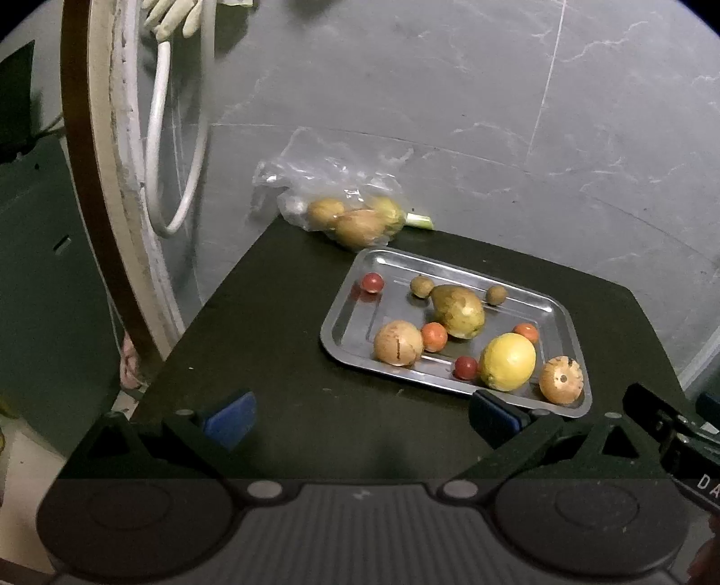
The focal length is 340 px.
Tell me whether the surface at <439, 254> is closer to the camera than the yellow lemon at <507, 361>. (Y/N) N
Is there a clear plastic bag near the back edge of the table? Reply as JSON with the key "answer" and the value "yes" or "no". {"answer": "yes"}
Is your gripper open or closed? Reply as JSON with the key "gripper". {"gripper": "open"}
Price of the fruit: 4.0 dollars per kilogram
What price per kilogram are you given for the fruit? The fruit is priced at 4.0 dollars per kilogram.
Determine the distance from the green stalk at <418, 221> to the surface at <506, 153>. Roughly 7.3 inches.
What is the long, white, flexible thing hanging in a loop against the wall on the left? A white hose
